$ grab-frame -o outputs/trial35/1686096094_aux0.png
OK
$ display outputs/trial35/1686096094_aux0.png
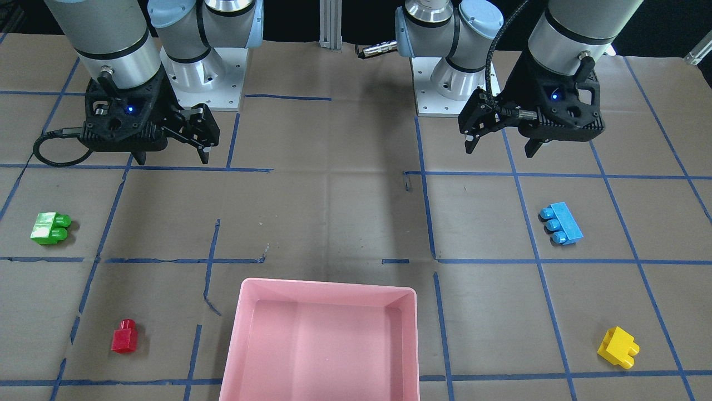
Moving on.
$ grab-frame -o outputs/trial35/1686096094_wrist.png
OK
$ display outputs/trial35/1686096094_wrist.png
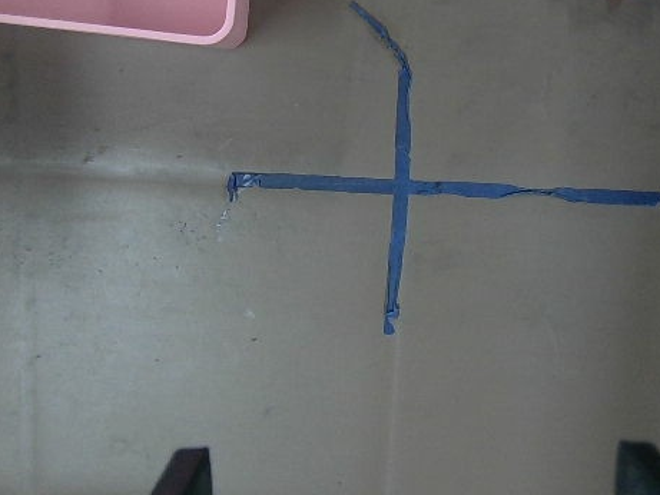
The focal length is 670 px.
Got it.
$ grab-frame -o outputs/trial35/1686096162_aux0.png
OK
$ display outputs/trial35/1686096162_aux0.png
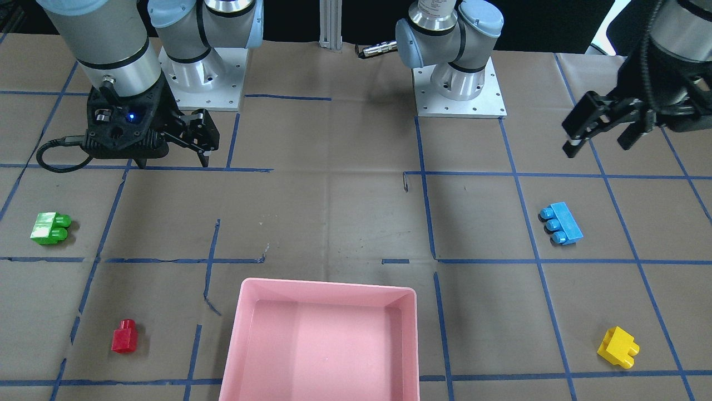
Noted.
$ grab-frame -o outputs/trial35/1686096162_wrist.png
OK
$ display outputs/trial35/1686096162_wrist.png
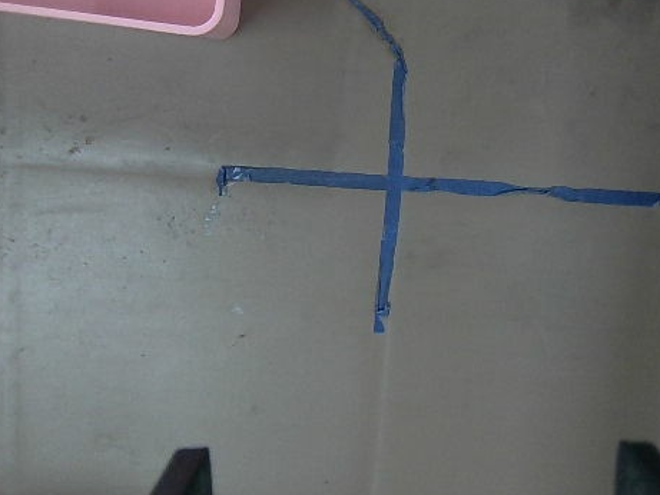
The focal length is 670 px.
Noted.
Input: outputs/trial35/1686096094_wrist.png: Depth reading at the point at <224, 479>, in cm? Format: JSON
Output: {"answer_cm": 48.2}
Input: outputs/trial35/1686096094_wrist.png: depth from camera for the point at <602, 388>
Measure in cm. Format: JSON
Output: {"answer_cm": 46.4}
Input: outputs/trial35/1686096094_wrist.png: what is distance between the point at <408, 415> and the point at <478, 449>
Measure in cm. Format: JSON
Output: {"answer_cm": 5.7}
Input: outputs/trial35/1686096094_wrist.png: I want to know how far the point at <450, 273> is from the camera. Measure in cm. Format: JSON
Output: {"answer_cm": 45.2}
